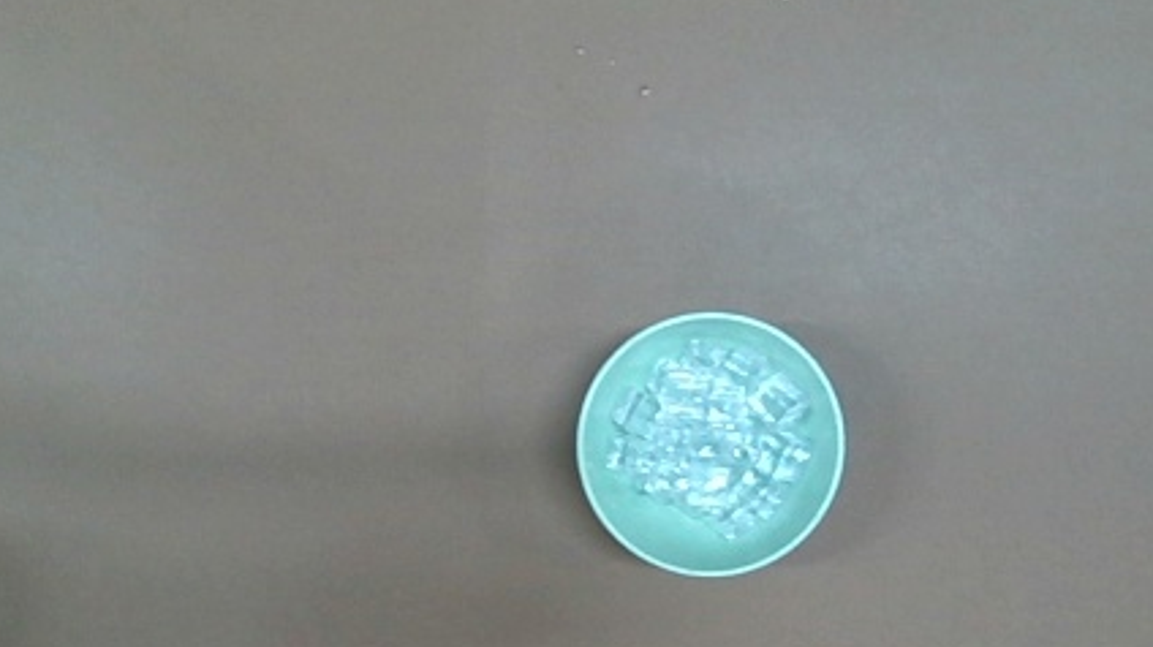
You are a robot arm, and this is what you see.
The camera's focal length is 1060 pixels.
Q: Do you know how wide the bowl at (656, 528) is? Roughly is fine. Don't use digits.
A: five inches
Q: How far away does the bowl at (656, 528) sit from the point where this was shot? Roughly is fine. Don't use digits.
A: twenty-two inches
